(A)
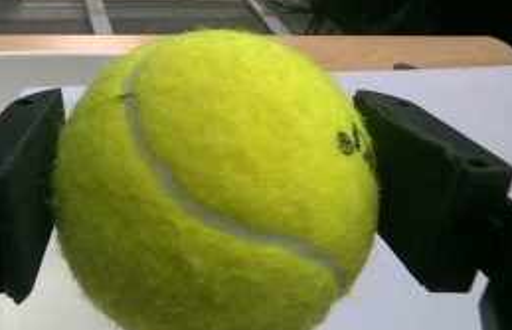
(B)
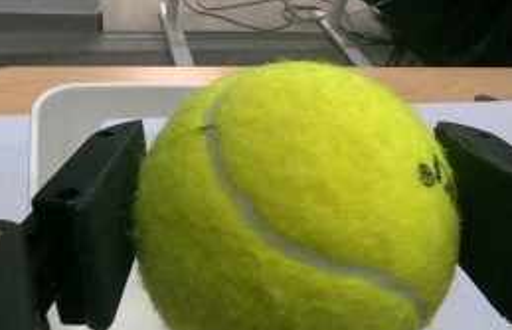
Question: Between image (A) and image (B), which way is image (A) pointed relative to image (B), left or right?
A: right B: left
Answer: A

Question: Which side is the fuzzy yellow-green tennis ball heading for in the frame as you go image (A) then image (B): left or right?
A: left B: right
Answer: B

